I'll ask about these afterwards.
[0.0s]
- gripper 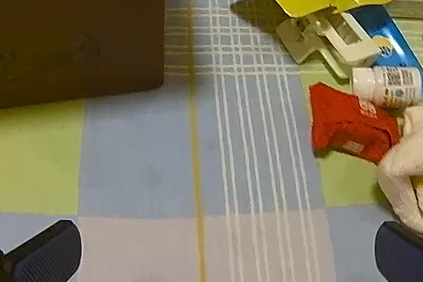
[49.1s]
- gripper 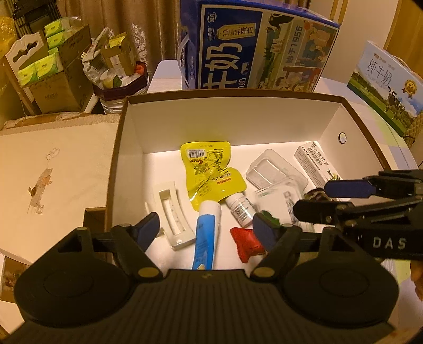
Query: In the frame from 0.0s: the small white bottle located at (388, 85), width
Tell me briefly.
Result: The small white bottle located at (388, 85) has a width of 2.8 cm.
